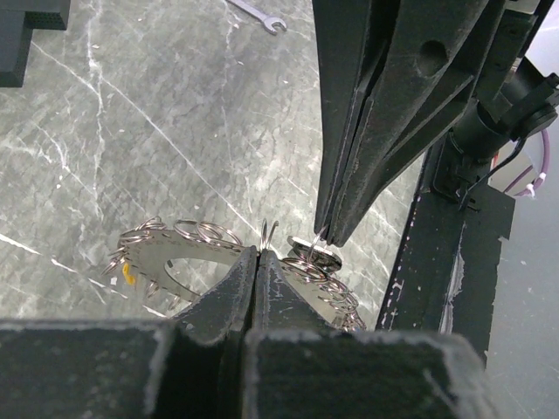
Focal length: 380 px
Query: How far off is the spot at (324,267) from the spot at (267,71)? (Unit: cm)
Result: 41.3 cm
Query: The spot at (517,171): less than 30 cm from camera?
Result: no
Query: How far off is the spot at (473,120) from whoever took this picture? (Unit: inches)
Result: 18.4 in
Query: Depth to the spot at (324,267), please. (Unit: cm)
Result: 17.1 cm
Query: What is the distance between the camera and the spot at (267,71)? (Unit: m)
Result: 0.520 m
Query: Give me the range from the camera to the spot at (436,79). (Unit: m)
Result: 0.103 m
